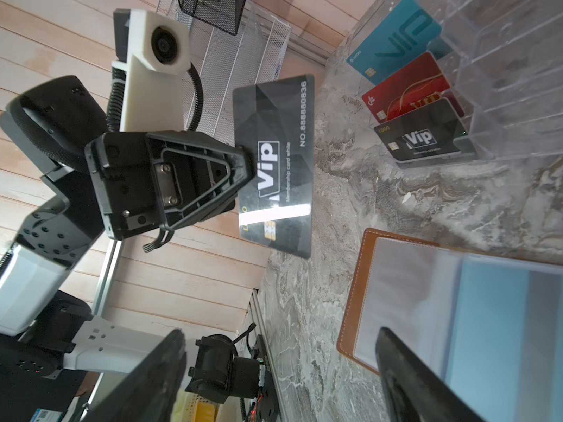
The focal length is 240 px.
The actual distance between the black VIP credit card at (274,164) and pixel (443,210) is close to 16.4 centimetres.
The actual distance between pixel (282,177) and the pale blue card at (505,329) is close to 15.0 centimetres.
The actual distance between pixel (320,387) and pixel (3,208) is close to 87.1 centimetres.
The actual distance between pixel (10,221) and pixel (56,274) is close to 59.4 centimetres.
